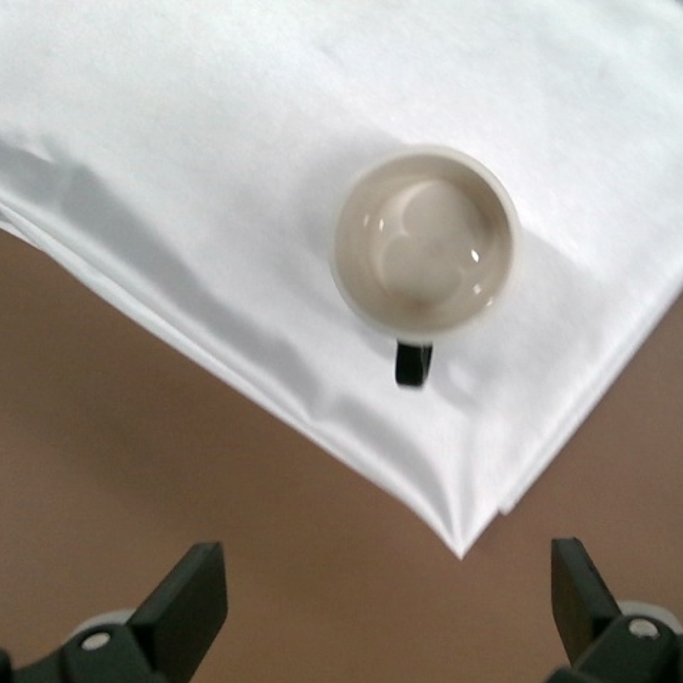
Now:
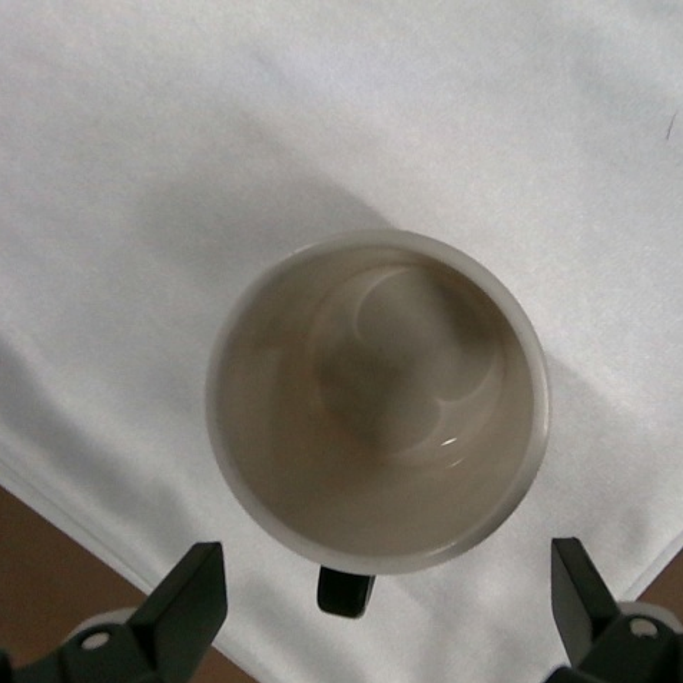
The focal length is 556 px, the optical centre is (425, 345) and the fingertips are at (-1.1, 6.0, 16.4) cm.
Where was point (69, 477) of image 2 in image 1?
[223, 340]
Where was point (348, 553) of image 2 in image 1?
[415, 332]
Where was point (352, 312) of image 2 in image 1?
[399, 215]
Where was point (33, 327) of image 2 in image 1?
[191, 244]
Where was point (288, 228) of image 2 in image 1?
[352, 162]
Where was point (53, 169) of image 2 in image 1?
[194, 138]
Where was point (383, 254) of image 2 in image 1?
[418, 171]
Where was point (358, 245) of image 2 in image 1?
[404, 162]
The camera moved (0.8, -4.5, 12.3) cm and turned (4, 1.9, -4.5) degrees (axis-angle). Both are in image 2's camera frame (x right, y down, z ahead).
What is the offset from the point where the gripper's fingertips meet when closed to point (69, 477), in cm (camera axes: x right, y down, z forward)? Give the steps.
In image 1: (223, 340)
Lens distortion: small
Without the rotation = (223, 340) rotated by (-4, -1.9, 4.5) degrees = (201, 362)
Disparity in x = 201 − 69 = 132 px
Pixels from centre = 201 − 425 = -224 px
Depth = (focal length × move right − pixels from centre × move ahead) / disparity = (556 × 0.8 − (-224) × 12.3) / 132 = (444.8 − (-2755.2)) / 132 = 3200 / 132 = 24.2 cm
Right of the camera ≈ -15.7 cm
Down from the camera ≈ 5.8 cm
From the fingertips = (right, down, depth) − fingertips = (-15.7, 5.8, 24.2) − (-1.1, 6.0, 16.4) = (-14.6, -0.2, 7.8) cm
Between the fingers? no
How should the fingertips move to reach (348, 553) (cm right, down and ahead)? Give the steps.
In image 1: (415, 332)
Lens distortion: small
Without the rotation = (415, 332) rotated by (-4, -1.9, 4.5) degrees = (396, 369)
Disparity in y = 369 − 553 = -184 px
Pixels from centre = 369 − 345 = 24 px
Depth = (focal length × move down − pixels from centre × move ahead) / disparity = (556 × (-4.5) − 24 × 12.3) / (-184) = (-2502 − 295.2) / (-184) = -2797.2 / (-184) = 15.2 cm
Right of the camera = (x − centre x) × depth / focal length = (348 − 425) × 15.2 / 556 = -2.1 cm
Down from the camera = (y − centre y) × depth / focal length = (553 − 345) × 15.2 / 556 = 5.7 cm
From the fingertips = (right, down, depth) − fingertips = (-2.1, 5.7, 15.2) − (-1.1, 6.0, 16.4) = (-1.0, -0.3, -1.2) cm
Between the fingers? yes
